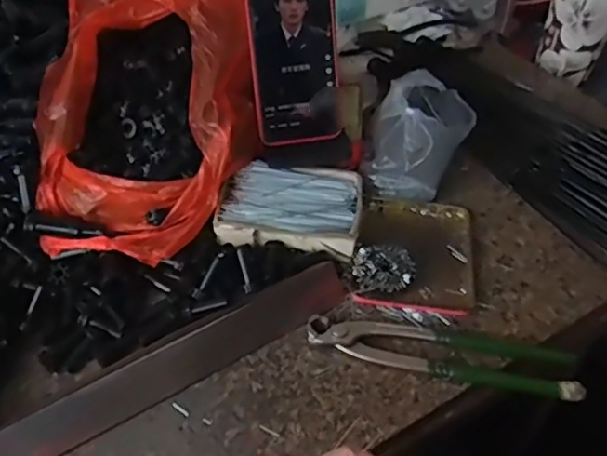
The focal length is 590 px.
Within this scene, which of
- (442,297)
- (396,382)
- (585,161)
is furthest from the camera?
(585,161)

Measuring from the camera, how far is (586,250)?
54.6cm

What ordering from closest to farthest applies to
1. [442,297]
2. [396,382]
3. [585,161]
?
[396,382] → [442,297] → [585,161]

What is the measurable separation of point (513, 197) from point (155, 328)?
35.8 cm

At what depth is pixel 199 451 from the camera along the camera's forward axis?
0.420 m

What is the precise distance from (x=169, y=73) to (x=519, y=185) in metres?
0.355

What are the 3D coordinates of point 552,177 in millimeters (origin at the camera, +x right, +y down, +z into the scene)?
(236, -49, 587)

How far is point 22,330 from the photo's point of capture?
1.532ft

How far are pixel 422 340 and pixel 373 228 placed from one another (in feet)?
0.434

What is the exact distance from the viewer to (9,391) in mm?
438

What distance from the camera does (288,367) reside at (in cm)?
46.5

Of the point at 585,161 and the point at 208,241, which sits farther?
the point at 585,161

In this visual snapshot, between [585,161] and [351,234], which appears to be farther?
[585,161]

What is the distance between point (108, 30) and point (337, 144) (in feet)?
0.875

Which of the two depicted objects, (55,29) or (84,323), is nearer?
(84,323)

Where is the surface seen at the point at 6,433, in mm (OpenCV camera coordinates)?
(-209, 144, 402)

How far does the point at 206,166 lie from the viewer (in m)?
0.500

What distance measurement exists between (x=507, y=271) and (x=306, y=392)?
0.211 meters

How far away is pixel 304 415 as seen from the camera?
0.439 metres

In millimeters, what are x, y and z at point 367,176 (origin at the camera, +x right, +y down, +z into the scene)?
(62, -51, 587)

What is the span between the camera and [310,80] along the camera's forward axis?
0.538m

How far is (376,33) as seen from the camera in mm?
742

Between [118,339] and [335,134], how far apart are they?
0.264m
